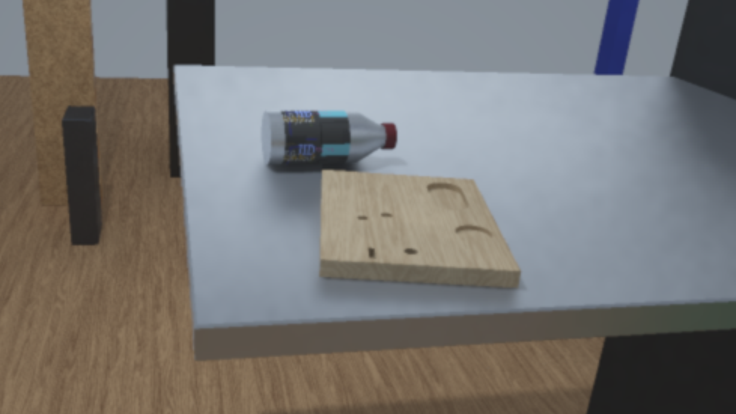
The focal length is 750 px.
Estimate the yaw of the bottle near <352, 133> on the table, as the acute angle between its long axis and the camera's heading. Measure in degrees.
71°

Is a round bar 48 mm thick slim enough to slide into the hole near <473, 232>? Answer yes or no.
no

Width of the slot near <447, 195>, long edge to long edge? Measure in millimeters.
36 mm

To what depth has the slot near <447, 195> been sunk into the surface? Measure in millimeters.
7 mm

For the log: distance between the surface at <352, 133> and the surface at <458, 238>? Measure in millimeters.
223 mm

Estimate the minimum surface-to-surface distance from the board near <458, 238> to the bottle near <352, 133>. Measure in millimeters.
39 mm

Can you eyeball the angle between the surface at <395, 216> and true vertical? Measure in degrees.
88°

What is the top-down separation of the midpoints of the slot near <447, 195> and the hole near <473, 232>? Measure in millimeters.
87 mm

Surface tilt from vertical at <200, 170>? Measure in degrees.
90°

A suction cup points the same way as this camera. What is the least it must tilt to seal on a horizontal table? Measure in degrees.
68°

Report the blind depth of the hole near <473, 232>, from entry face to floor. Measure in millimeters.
4 mm

